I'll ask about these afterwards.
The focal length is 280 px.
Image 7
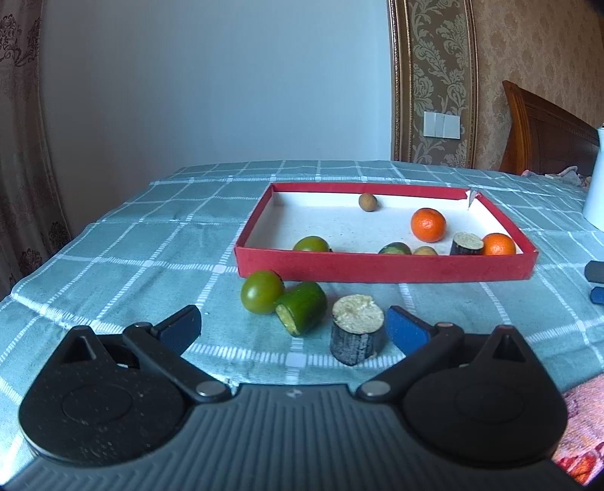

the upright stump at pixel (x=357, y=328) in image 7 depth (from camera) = 162 mm
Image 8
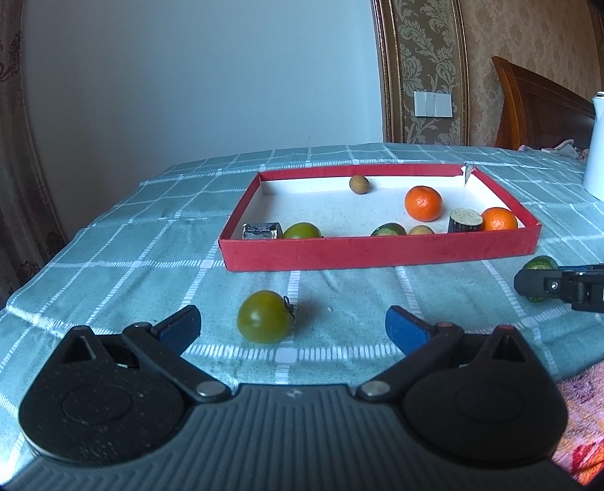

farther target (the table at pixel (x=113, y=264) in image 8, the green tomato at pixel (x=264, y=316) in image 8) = The table
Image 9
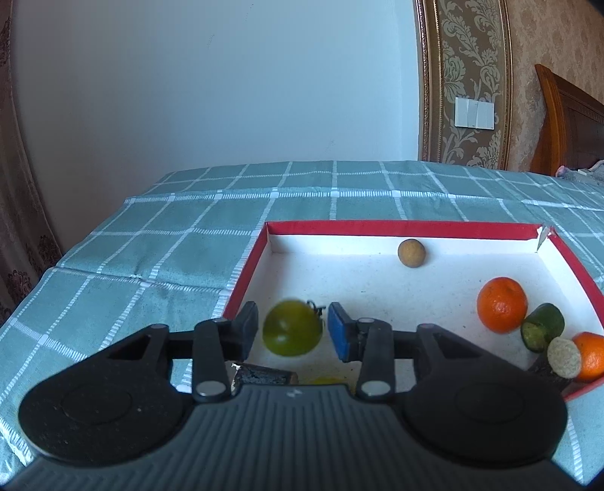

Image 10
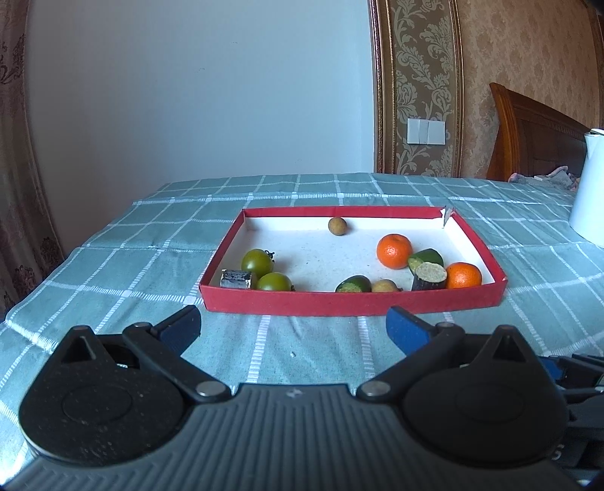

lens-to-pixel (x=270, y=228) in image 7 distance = 340 mm
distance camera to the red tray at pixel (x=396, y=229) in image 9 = 252 mm
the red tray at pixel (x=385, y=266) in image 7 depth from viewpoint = 231 mm
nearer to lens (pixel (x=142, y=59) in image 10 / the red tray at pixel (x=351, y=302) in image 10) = The red tray at pixel (x=351, y=302) in image 10
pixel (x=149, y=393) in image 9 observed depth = 53 mm
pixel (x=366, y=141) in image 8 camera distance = 899 mm
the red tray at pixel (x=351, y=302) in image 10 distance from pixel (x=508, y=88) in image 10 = 1394 mm
